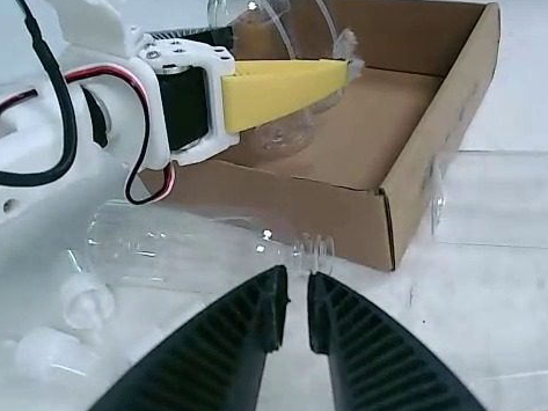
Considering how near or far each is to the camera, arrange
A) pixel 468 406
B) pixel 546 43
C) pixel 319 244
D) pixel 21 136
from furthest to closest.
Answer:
pixel 546 43
pixel 319 244
pixel 21 136
pixel 468 406

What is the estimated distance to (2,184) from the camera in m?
0.17

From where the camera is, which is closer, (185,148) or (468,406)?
(468,406)

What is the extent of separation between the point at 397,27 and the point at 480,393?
0.23 meters

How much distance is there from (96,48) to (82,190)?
0.14 meters

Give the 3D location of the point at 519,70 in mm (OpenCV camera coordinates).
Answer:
(156, -87, 325)

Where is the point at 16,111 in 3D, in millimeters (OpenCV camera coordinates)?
(-90, -33, 193)

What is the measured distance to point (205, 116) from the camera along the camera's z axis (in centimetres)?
22.9

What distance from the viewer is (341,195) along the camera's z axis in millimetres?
220

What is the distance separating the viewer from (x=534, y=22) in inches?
14.12

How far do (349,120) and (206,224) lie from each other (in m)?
0.11

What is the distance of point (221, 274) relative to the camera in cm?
26.0

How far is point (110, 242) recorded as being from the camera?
29.2 cm

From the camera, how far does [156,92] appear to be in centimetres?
20.8

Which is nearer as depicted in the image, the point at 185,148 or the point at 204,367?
the point at 204,367

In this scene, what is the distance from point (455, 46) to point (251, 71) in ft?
0.50

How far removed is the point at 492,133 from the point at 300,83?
0.401 feet

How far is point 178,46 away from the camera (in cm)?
22.6

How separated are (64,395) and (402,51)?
274 millimetres

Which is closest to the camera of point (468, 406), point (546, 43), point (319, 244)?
point (468, 406)

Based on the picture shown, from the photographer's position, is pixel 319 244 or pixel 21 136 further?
pixel 319 244

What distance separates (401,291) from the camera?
9.05 inches

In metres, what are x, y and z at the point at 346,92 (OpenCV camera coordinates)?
(0.048, -0.075, 0.346)
